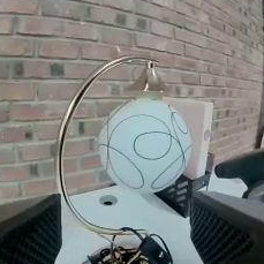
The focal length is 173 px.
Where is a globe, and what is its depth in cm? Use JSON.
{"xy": [144, 145], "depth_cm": 18.9}
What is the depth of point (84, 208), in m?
0.477
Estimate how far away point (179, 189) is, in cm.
45.5
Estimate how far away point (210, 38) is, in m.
0.744
